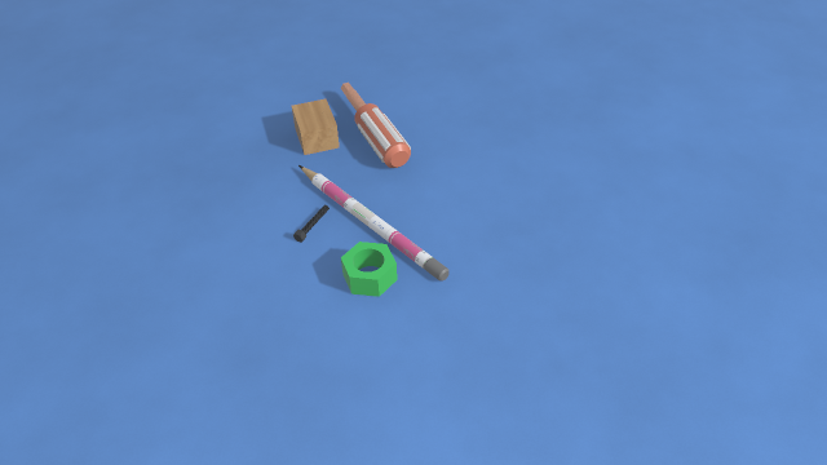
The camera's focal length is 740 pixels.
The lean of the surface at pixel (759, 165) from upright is 90 degrees.
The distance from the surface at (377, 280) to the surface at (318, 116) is 14.1 centimeters.
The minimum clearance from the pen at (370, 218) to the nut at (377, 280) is 0.8 centimeters.
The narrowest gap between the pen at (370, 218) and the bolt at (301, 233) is 0.6 centimeters.
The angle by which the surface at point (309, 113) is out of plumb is 90 degrees.
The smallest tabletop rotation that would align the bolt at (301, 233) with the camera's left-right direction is 61 degrees.
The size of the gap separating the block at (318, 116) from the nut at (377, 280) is 10.0 centimeters.
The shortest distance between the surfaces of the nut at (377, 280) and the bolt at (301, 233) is 3.3 centimeters.
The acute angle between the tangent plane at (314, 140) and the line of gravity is 0 degrees.
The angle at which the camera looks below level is 45 degrees.
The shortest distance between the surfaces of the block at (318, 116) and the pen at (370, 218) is 1.5 centimeters.
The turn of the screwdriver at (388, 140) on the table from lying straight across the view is 64 degrees.
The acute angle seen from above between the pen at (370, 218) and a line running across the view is 47 degrees.
